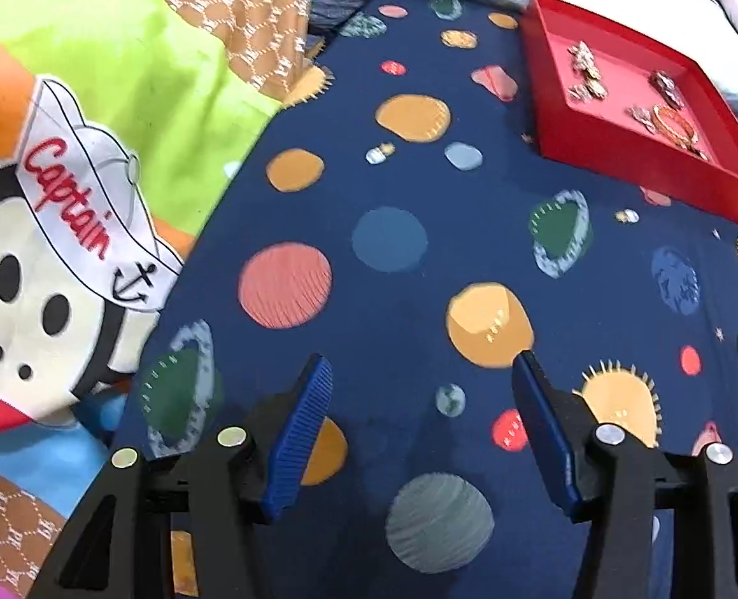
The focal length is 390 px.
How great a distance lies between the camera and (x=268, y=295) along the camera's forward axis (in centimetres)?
19.5

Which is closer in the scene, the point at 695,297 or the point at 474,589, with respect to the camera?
the point at 474,589

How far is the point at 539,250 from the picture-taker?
0.214m

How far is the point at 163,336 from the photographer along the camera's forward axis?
184 millimetres

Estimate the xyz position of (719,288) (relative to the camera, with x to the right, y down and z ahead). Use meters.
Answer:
(0.264, 0.000, 0.209)

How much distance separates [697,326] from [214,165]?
1.216 ft

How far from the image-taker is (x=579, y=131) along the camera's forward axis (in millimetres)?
214

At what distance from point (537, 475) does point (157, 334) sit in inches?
7.91

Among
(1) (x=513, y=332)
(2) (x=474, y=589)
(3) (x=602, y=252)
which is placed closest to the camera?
(2) (x=474, y=589)

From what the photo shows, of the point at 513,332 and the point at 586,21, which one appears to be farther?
the point at 586,21

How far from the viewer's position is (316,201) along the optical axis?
0.724ft

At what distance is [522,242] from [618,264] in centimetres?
7.0

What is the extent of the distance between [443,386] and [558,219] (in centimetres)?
13.2

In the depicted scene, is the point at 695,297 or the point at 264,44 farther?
the point at 264,44

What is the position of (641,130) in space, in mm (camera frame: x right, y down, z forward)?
(253, -155, 276)

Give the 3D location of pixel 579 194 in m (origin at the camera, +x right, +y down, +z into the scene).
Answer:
(0.144, -0.070, 0.233)

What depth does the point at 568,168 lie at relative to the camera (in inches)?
9.57

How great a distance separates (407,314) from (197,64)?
24.4cm

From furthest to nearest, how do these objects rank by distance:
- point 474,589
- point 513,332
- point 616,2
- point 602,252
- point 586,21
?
point 616,2
point 586,21
point 602,252
point 513,332
point 474,589

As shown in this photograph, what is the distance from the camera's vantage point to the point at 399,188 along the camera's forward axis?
22.7cm

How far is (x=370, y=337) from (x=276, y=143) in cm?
14.4

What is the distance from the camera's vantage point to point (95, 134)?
0.176 meters

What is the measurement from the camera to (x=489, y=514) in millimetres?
155
